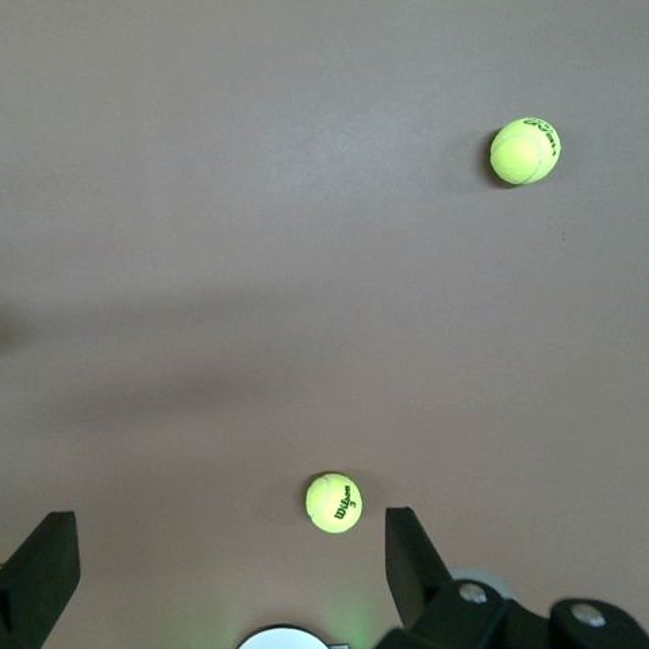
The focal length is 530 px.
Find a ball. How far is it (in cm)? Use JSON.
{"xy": [526, 148], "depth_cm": 52.6}
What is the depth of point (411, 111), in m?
0.57
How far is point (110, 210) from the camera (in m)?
0.60
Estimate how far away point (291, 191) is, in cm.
59.2
